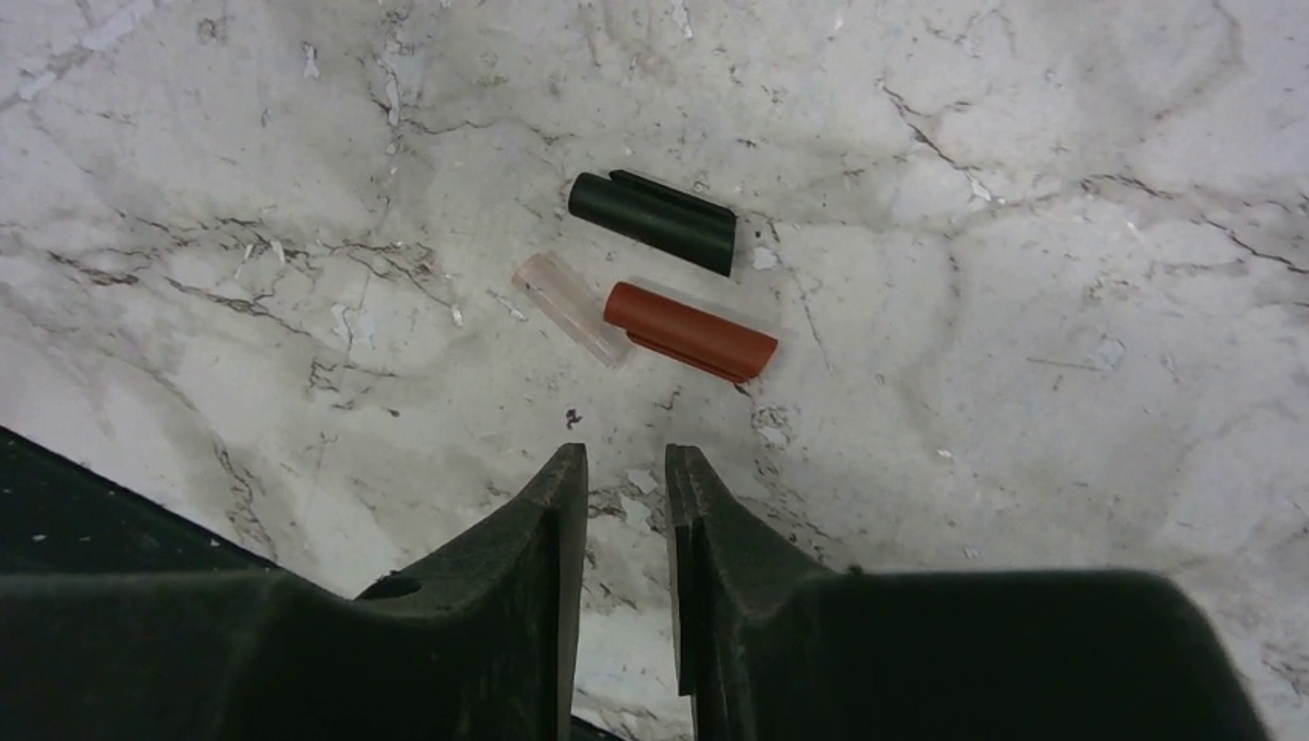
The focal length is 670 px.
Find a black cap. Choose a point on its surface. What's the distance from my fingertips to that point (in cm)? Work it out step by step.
Where the fingertips would meet: pixel (628, 457), depth ≈ 14.9 cm
Black cap: pixel (656, 215), depth ≈ 15.7 cm
Forward = object depth − fingertip depth = 15.7 − 14.9 = 0.8 cm
Right of the fingertips ≈ 0.6 cm
Down from the fingertips ≈ -5.6 cm
Total distance = √(forward² + right² + down²) = √(0.8² + 0.6² + (-5.6)²) = 5.7 cm
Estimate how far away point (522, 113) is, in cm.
16.4
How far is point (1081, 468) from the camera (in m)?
0.161
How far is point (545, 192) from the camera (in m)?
0.168
